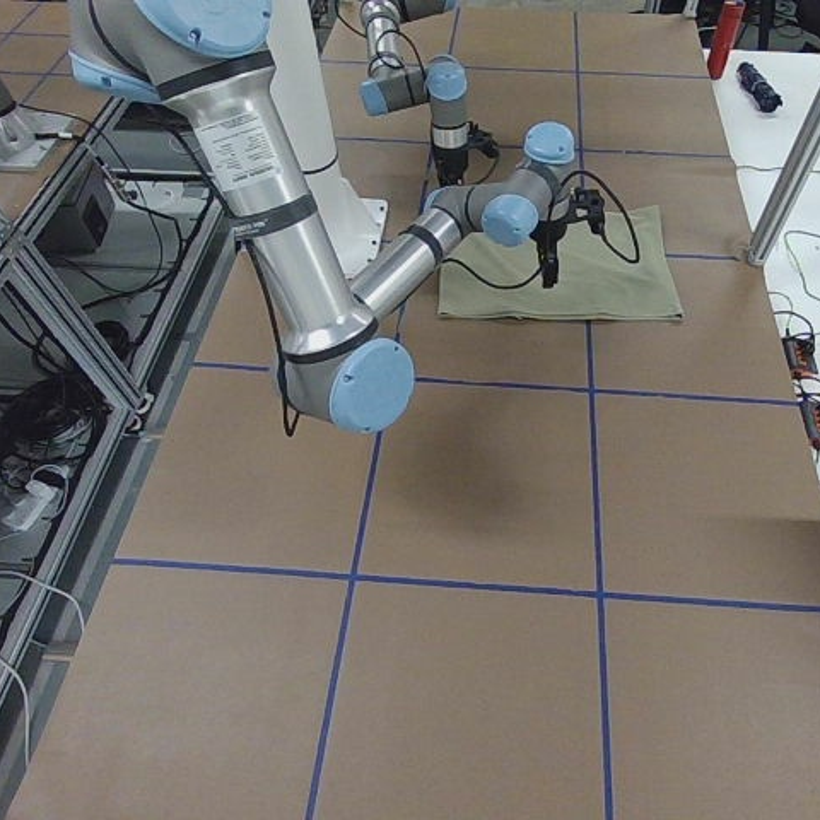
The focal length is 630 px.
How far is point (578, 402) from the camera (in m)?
1.22
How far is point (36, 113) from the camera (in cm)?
179.8
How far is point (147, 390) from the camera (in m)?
2.19
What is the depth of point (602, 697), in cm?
91.7
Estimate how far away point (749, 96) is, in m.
2.02
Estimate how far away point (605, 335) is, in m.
1.32
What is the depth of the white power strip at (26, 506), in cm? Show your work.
Real size ≈ 17.1 cm
Edge pixels: (7, 527), (45, 485)
Size in the image = sqrt((45 - 7)^2 + (527 - 485)^2) = 57 px
Distance = focal length * real size / size in the image = 630 * 17.1 / 57 = 189.0 cm
